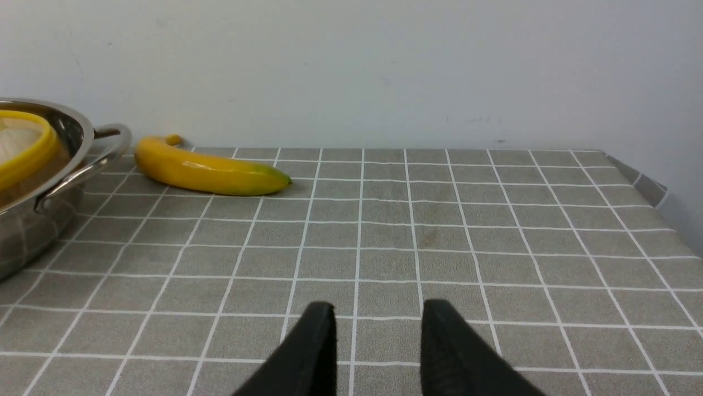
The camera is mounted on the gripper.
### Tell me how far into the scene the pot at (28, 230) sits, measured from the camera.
I'd say 381 millimetres.

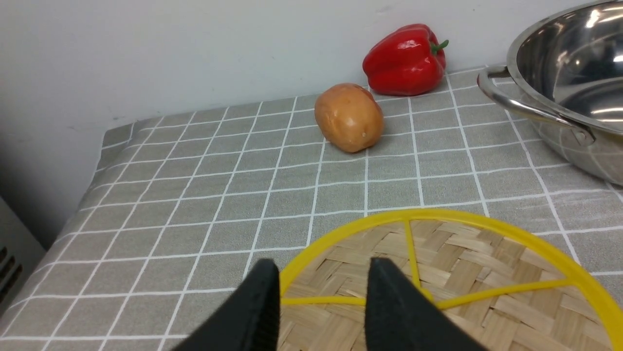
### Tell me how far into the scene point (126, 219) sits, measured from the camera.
I'd say 439 millimetres.

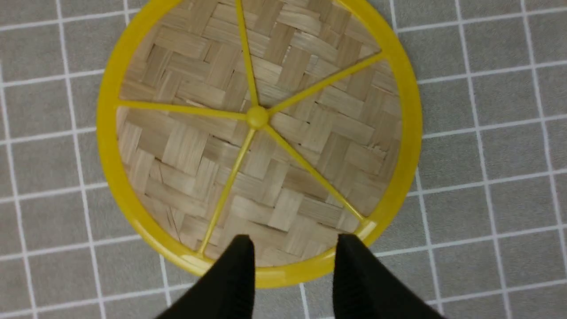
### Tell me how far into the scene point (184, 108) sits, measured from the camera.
I'd say 247 millimetres.

